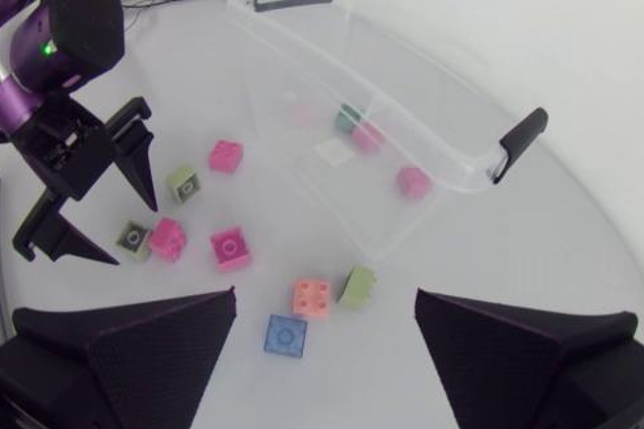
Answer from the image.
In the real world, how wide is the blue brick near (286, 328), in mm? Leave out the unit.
31
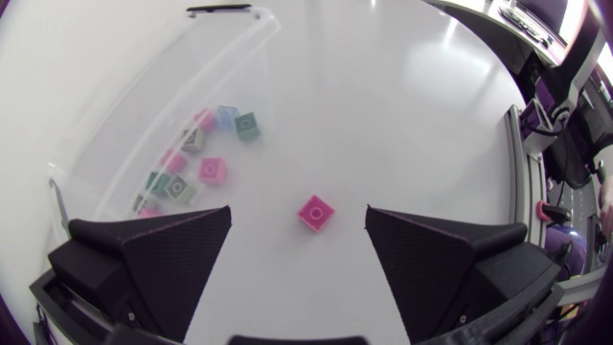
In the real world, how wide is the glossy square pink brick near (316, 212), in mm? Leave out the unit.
31
